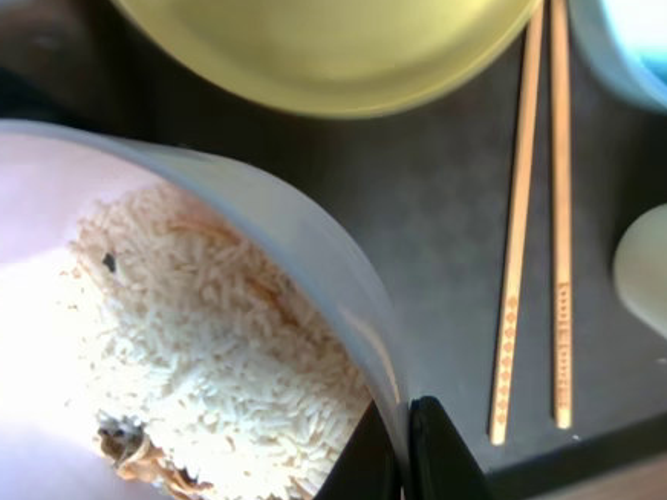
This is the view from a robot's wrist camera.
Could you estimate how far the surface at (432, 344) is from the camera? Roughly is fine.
Around 23 centimetres.
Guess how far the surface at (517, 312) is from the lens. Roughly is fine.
Around 23 centimetres.
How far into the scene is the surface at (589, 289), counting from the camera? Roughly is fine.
Around 23 centimetres.
